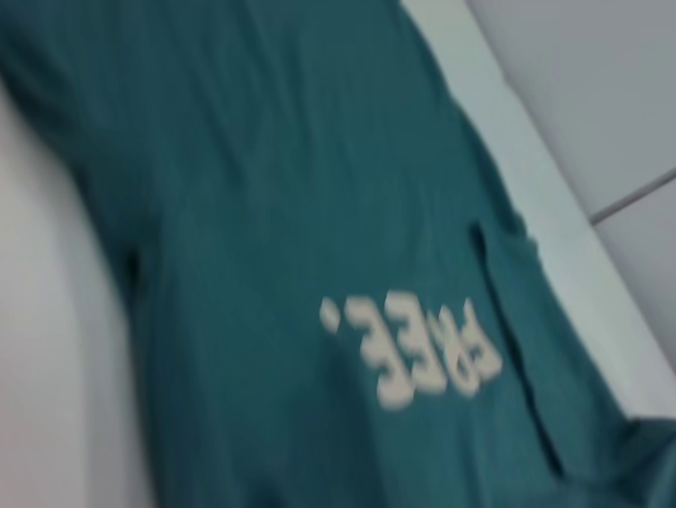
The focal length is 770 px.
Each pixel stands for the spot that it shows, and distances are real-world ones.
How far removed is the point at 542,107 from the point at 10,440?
0.828 m

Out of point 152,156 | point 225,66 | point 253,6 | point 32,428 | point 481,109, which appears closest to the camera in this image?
point 32,428

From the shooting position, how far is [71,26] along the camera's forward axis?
318 mm

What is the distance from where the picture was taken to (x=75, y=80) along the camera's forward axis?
0.298m

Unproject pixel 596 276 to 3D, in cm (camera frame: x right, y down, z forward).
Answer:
(26.3, 2.3, 80.2)

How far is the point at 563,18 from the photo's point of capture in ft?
3.011

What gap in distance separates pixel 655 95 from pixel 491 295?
1.554ft

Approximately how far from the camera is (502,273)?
540 mm

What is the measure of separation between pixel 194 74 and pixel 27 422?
20.9cm

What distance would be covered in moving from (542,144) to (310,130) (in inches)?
21.70

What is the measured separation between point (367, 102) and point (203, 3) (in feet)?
0.461

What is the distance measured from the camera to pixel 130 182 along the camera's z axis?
0.289m

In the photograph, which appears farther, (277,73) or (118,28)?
(277,73)

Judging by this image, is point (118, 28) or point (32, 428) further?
point (118, 28)

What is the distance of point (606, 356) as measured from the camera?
0.683 m

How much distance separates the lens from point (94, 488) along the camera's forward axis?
0.714 ft

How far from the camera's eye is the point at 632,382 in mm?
701

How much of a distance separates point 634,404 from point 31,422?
1.892 ft

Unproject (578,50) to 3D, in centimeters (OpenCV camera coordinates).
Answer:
(27.5, -23.3, 90.9)

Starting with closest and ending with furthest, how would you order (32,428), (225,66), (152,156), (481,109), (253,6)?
(32,428) < (152,156) < (225,66) < (253,6) < (481,109)

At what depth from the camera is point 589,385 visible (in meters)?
0.546

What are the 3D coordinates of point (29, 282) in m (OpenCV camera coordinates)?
(-0.096, 0.009, 0.238)

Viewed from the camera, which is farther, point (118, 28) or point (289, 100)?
point (289, 100)
